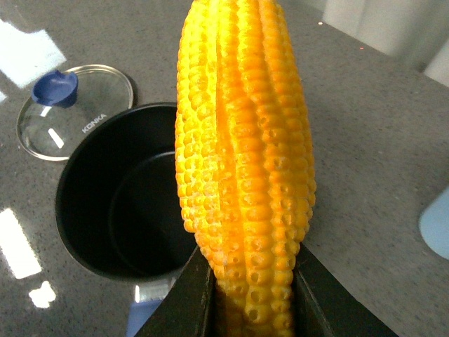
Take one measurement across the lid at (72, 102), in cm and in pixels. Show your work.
Physical span: about 16.8 cm
Edge pixels: (21, 145), (114, 69)
Apparent span = sqrt((114 - 21)^2 + (145 - 69)^2) = 120 px
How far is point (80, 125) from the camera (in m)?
0.38
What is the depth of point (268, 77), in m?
0.09
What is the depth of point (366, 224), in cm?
28.5
